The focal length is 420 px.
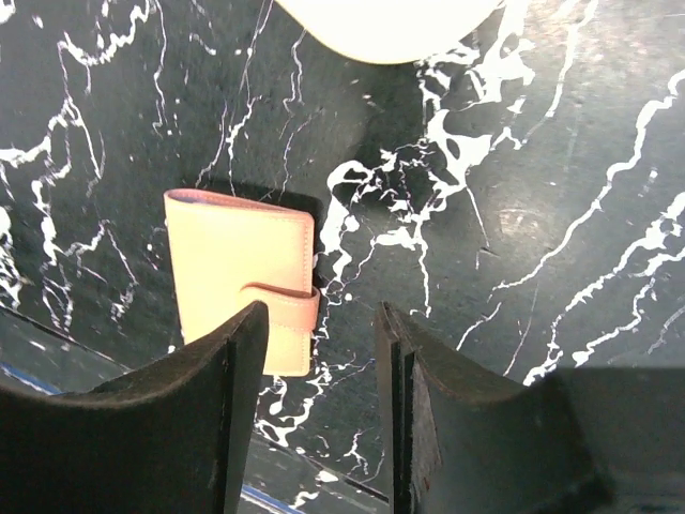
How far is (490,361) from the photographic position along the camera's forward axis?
227 mm

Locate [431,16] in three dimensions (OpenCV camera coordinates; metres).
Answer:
(0.026, -0.071, 0.121)

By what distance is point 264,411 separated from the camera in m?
0.291

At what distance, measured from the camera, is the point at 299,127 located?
191 mm

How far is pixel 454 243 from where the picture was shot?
0.656 ft

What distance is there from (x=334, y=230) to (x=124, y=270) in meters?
0.141

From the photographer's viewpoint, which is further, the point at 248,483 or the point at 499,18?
the point at 248,483

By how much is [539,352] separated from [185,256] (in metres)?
0.190

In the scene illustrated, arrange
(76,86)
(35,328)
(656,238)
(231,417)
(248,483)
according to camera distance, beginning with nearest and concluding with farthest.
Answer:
(231,417), (656,238), (76,86), (35,328), (248,483)

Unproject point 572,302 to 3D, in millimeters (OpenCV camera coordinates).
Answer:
(110, 20, 200)

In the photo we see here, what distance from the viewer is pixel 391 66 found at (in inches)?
6.70

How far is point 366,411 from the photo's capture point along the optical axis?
26.8cm

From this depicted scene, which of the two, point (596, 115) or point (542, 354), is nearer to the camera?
point (596, 115)

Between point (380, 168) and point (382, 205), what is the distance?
0.058 ft

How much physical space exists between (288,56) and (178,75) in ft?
0.181

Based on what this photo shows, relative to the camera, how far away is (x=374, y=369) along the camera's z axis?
0.250m

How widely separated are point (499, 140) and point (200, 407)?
15.3 cm

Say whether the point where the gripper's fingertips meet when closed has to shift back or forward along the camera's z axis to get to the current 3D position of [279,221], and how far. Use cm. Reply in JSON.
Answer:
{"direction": "forward", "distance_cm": 4.9}

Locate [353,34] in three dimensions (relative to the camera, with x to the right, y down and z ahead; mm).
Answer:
(3, -69, 128)

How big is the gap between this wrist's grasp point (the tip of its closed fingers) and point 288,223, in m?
0.062

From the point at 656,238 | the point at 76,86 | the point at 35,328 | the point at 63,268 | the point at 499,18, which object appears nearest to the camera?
the point at 499,18

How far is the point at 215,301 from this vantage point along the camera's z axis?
0.740 ft

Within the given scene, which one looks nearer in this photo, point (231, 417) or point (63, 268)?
point (231, 417)

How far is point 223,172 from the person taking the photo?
0.211 metres

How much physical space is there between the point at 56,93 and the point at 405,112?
0.177 meters

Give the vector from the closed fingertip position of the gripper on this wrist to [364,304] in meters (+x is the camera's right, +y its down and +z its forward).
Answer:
(0.020, 0.007, 0.080)

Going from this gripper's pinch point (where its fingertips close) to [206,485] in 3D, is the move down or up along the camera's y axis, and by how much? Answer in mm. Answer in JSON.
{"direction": "down", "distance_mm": 27}
